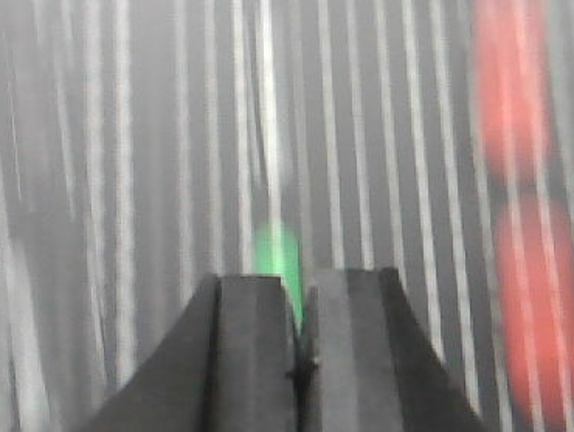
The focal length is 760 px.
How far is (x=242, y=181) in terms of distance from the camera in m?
0.413

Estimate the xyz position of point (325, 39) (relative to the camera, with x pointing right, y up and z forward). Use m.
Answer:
(0.022, 0.100, 0.427)

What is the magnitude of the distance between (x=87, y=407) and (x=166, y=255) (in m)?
0.090

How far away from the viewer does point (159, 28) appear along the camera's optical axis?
426 millimetres

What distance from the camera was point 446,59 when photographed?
1.385ft

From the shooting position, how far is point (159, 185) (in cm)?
41.5

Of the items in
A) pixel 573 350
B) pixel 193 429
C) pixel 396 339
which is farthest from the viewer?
pixel 573 350

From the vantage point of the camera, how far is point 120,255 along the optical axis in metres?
0.412

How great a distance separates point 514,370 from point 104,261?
217 mm

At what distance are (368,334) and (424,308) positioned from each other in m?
0.327

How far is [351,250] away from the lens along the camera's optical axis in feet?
1.393

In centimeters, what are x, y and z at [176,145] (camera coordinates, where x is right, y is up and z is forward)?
(-6.1, 3.8, 41.6)

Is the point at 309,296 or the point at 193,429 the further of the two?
the point at 309,296

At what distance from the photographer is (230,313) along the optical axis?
108mm

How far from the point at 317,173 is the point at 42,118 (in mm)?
155

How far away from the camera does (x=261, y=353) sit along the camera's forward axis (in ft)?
0.328

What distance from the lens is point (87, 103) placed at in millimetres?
423

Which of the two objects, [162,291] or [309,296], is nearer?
[309,296]

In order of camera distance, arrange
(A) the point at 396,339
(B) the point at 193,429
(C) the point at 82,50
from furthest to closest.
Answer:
(C) the point at 82,50, (A) the point at 396,339, (B) the point at 193,429

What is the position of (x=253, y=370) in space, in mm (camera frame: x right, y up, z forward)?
(-4, -19, 97)

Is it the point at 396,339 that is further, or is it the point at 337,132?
the point at 337,132

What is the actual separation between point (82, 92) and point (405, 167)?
0.183 m

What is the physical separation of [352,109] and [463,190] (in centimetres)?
7.4
